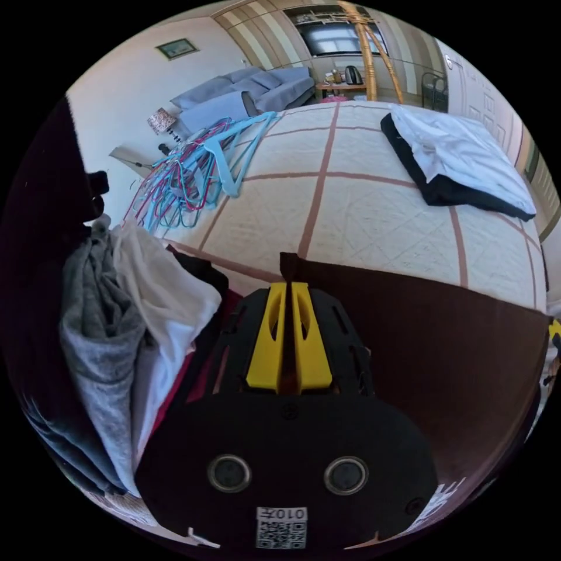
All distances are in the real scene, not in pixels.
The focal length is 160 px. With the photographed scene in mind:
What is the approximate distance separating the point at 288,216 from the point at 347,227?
0.272 ft

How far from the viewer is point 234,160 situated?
33.3 cm

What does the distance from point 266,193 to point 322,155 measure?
0.415ft

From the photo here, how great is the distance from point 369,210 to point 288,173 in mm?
160

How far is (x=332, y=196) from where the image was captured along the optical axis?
0.663 ft

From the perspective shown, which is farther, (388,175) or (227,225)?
(227,225)

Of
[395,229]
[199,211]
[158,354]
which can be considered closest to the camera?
[158,354]

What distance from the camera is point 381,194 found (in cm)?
17.6

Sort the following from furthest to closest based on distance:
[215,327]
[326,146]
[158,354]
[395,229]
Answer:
[326,146] > [395,229] > [215,327] > [158,354]

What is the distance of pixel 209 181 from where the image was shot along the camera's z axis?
0.305 meters

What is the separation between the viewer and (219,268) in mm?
233

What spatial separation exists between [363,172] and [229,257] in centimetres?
24.2

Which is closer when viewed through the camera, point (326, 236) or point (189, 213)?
point (326, 236)

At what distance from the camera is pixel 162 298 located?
0.237 ft

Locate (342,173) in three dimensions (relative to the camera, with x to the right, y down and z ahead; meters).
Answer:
(0.091, -0.174, 0.209)

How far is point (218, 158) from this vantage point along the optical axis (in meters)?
0.302

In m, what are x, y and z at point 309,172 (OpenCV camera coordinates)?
(0.044, -0.188, 0.232)

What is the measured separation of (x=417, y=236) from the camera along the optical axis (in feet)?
0.480

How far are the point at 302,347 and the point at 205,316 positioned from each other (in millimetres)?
54

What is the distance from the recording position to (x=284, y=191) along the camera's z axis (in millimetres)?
236

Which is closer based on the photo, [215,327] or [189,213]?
[215,327]

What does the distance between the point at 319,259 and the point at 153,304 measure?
0.163 meters

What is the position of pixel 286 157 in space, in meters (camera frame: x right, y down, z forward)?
(0.007, -0.255, 0.267)
